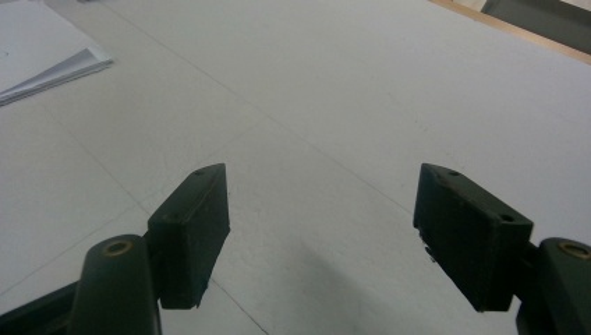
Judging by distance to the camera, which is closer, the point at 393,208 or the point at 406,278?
the point at 406,278

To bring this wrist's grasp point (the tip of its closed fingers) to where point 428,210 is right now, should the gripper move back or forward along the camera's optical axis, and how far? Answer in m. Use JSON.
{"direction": "back", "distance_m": 0.020}

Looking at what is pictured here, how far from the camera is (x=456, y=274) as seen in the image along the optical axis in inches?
3.16

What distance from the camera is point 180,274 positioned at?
70 mm

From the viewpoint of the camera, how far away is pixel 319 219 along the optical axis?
6.00 inches

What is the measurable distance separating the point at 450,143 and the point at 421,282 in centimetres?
10.6

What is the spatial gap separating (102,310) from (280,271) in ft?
0.296

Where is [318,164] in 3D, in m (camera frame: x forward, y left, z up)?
(0.176, -0.014, 0.002)

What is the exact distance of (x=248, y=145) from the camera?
0.581 ft

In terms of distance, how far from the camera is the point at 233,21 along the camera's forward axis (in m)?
0.267

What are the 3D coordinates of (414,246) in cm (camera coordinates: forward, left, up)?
(15.0, -5.9, -3.9)

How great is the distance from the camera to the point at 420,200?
98 mm

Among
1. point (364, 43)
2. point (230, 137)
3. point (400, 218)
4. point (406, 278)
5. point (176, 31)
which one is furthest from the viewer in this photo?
point (364, 43)

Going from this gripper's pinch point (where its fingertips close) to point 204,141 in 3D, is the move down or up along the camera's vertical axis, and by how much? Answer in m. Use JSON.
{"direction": "up", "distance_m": 0.021}

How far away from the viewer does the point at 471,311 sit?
0.133 m

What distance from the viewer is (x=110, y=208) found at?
141 mm

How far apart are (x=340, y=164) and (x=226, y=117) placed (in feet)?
0.250

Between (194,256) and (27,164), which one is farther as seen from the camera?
(27,164)

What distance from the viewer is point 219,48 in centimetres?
23.8

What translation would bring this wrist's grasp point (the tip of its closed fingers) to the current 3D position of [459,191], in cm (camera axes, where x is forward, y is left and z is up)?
(-3.3, -3.4, 0.0)

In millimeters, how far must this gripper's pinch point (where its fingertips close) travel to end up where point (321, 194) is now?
51

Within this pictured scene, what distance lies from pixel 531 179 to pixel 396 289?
13.1 centimetres

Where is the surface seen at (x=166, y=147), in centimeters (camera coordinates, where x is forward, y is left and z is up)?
(16.8, 7.1, 1.1)

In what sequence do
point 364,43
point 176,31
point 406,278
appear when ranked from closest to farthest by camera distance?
point 406,278, point 176,31, point 364,43

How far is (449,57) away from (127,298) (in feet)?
1.020

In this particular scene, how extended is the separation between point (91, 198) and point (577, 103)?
1.208 ft

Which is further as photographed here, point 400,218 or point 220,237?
point 400,218
